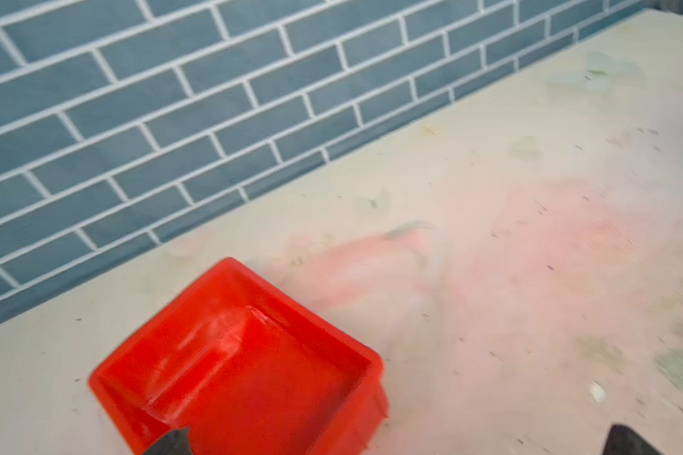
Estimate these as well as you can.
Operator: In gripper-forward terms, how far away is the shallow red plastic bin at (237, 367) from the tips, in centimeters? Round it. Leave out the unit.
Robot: 20
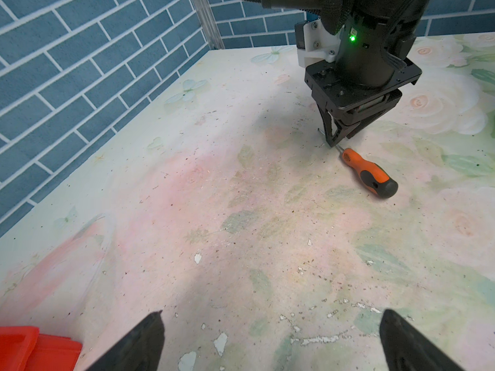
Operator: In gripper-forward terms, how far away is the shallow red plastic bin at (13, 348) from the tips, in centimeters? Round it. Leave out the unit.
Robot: 6
